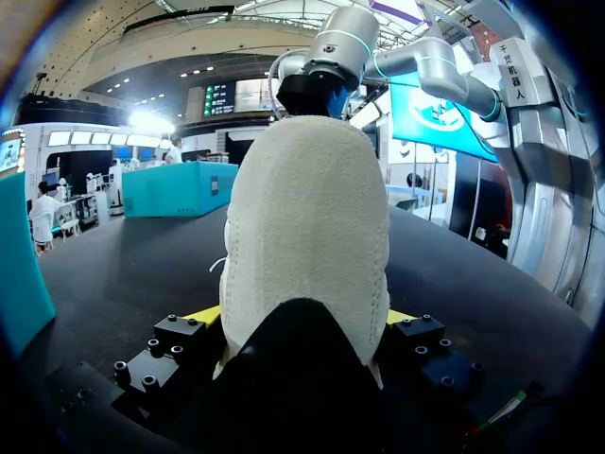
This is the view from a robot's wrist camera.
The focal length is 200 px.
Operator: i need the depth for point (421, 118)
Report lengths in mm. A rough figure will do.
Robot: 1117
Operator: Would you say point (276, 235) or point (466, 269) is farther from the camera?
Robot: point (466, 269)
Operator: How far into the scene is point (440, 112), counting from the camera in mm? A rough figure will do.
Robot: 1042
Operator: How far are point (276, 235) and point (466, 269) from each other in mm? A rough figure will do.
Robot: 296
